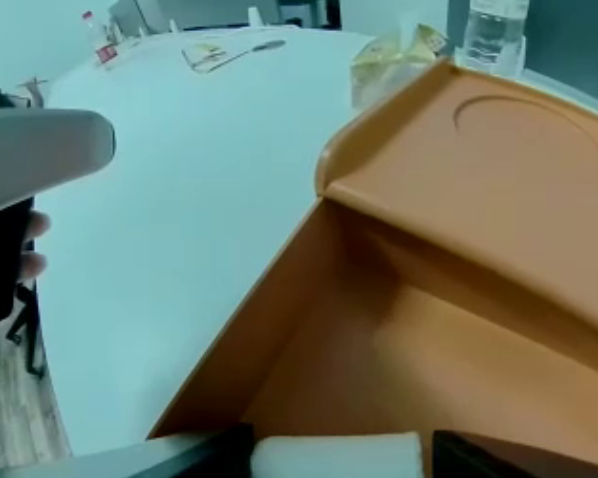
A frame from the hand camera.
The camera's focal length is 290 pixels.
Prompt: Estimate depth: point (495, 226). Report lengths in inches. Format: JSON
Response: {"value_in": 3.7}

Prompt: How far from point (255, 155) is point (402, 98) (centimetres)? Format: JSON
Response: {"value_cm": 17.3}

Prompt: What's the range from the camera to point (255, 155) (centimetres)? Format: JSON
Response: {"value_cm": 28.8}

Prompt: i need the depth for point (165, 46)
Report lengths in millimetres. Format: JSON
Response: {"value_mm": 908}

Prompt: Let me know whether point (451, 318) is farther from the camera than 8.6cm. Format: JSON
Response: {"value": true}

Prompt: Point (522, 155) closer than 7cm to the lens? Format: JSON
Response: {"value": false}

